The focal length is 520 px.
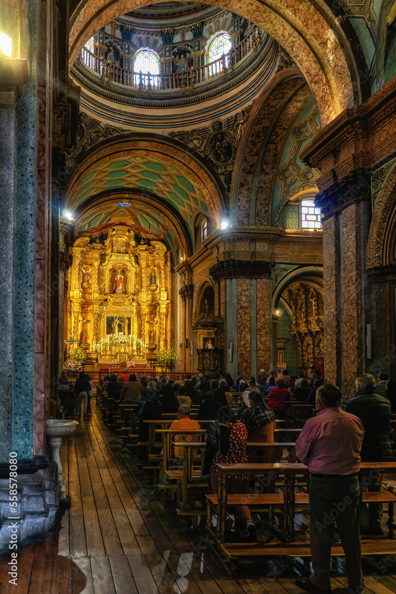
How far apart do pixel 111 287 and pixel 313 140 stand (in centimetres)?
2486

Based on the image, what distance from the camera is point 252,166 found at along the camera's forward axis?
1989 cm

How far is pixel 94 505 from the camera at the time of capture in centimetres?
607

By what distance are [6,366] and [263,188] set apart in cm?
1661

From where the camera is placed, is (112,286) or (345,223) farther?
(112,286)

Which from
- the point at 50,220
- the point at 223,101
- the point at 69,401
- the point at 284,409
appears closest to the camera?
the point at 50,220

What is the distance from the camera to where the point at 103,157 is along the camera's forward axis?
2200cm

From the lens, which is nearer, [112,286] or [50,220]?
[50,220]

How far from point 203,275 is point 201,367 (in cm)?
561

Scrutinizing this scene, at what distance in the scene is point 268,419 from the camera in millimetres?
5844

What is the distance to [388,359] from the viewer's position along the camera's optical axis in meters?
9.75

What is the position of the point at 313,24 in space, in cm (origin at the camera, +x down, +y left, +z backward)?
(-603, -254, -1158)

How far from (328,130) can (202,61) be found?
39.2 ft

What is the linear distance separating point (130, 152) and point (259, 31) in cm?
737

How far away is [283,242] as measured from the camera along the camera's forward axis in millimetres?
20562

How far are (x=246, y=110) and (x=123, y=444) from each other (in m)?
13.4

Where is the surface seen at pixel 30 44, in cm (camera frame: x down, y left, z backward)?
(-260, 173, -541)

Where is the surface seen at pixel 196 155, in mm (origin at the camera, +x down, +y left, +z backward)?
(-5670, 48, -21078)

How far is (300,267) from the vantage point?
2078 centimetres

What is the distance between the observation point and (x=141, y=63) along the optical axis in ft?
71.6

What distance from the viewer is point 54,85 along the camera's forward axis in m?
8.70

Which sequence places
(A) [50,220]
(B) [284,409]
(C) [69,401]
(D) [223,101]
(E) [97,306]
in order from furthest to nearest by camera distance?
(E) [97,306], (D) [223,101], (C) [69,401], (B) [284,409], (A) [50,220]

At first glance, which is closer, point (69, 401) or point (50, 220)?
point (50, 220)
